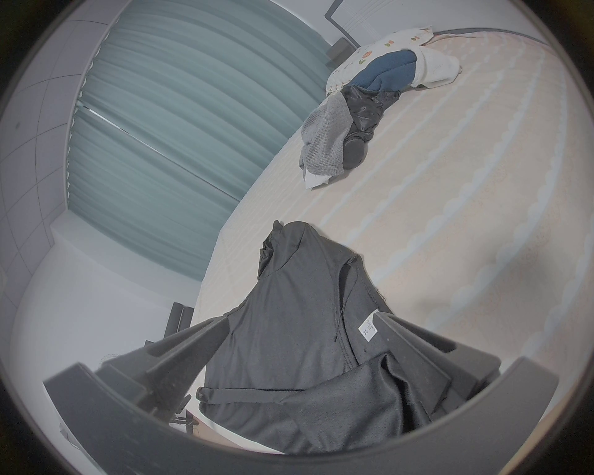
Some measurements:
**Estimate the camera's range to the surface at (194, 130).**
approximately 43.1 inches

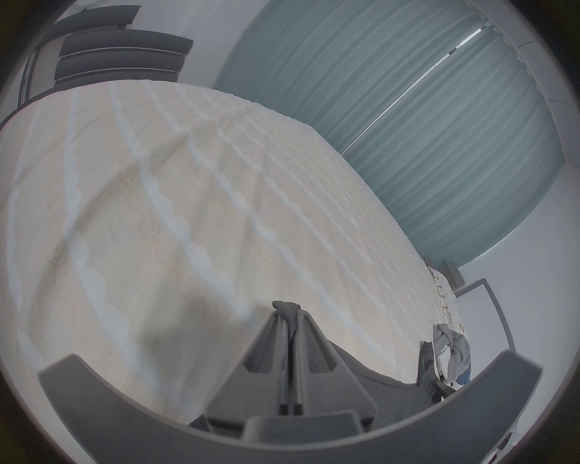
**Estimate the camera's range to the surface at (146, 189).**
approximately 4.2 inches

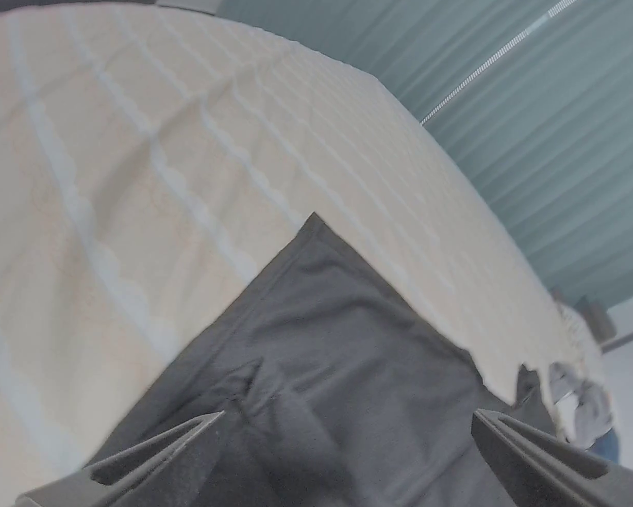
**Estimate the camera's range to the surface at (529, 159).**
approximately 43.5 inches

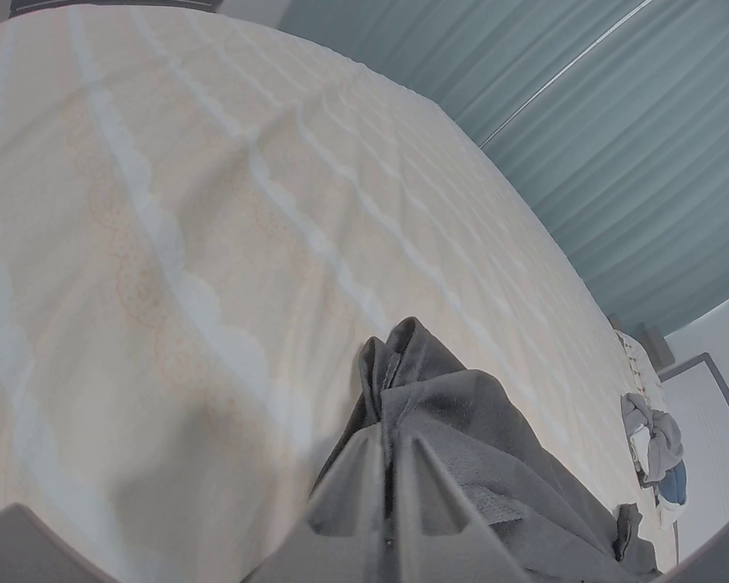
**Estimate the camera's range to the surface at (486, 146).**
approximately 48.0 inches

